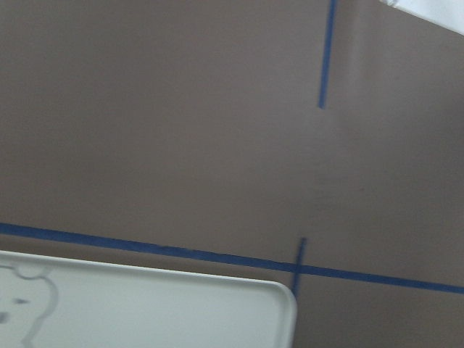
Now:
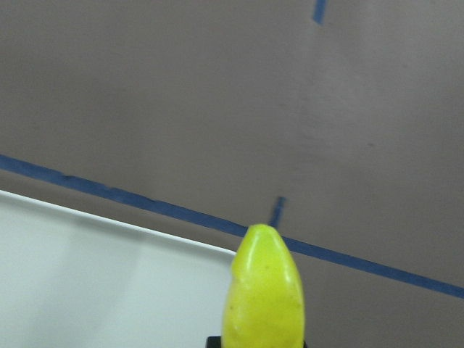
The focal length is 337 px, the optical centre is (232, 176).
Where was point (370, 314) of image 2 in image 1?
[453, 304]
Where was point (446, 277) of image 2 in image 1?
out of view
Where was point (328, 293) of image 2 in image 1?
[423, 295]
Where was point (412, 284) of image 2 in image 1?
out of view
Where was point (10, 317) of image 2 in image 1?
out of view
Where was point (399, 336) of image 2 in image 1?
out of view
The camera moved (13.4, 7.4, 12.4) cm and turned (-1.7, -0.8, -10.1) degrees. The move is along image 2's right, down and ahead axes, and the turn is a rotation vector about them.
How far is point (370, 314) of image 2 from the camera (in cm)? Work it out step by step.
Match in image 1: (453, 304)
Lens distortion: small
With the camera's turn undone = (453, 304) rotated by (1.7, 0.8, 10.1) degrees = (432, 331)
Disparity in x = 432 - 370 = 62 px
Pixels from centre = 432 - 232 = 200 px
Depth = (focal length * move right - pixels from centre * move ahead) / disparity = (337 * 13.4 - 200 * 12.4) / 62 = (4515.8 - 2480) / 62 = 2035.8 / 62 = 32.8 cm
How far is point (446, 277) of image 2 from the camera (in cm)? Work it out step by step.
Match in image 1: out of view, so can't triangulate
Depth by eye: about 34.9 cm
